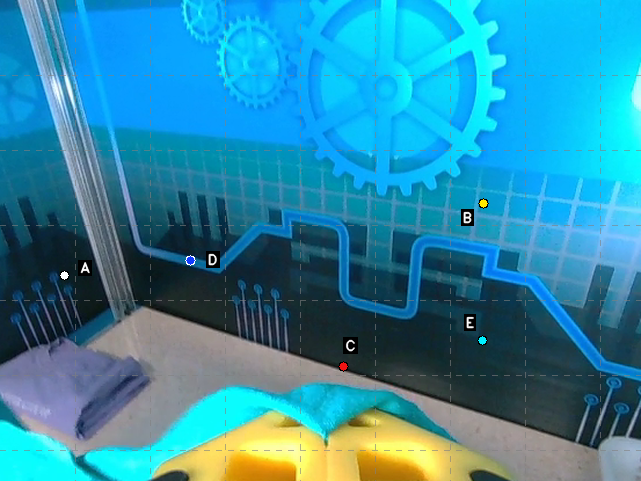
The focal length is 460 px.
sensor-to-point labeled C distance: 82 cm.
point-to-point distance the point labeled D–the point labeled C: 36 cm.
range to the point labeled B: 59 cm.
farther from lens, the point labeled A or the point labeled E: The point labeled A.
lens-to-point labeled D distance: 89 cm.
